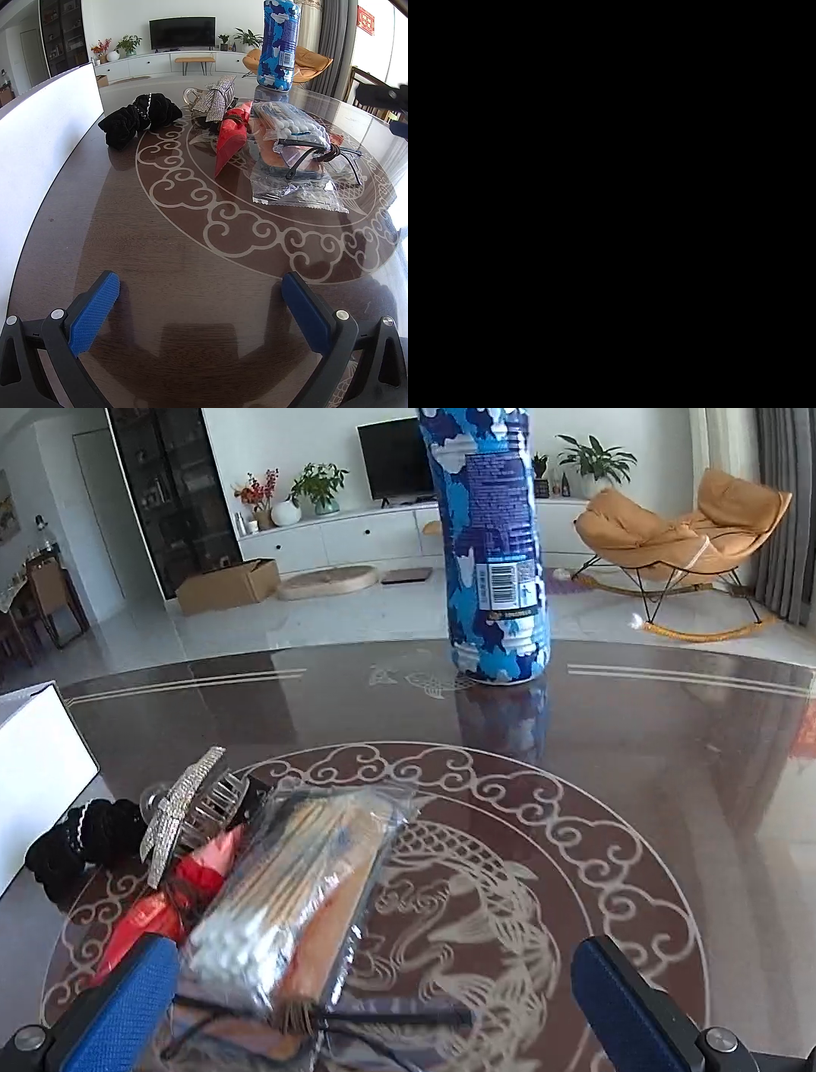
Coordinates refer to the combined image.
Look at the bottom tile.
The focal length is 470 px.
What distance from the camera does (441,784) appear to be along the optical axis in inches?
11.65

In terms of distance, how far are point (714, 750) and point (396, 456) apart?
2.768m

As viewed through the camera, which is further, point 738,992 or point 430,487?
point 430,487

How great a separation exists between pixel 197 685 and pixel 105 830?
27.9cm

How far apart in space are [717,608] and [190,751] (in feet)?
7.672

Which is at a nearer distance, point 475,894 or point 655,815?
point 475,894

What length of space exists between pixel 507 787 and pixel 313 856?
13.3 centimetres

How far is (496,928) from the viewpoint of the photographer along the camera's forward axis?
204 mm

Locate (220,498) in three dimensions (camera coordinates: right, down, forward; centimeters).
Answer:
(-122.3, -170.1, 273.1)

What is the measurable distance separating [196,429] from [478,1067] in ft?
11.599

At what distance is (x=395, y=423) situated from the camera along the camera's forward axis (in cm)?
232.4

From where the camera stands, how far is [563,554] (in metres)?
2.426

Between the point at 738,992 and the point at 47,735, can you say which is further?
the point at 47,735

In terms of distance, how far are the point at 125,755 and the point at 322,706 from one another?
0.200m

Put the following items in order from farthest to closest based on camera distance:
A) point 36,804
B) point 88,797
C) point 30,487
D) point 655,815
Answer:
point 30,487 > point 88,797 > point 36,804 > point 655,815

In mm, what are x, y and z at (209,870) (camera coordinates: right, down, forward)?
(-102, 65, 218)

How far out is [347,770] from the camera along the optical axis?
0.319 meters

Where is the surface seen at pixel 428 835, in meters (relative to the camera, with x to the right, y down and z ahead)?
(0.012, 0.053, 0.260)

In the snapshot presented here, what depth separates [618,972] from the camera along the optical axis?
85 mm

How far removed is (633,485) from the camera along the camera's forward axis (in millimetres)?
2204

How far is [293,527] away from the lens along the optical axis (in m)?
2.688

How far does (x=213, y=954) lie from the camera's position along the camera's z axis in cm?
15.8

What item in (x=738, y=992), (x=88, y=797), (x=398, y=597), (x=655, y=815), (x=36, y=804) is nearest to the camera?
(x=738, y=992)
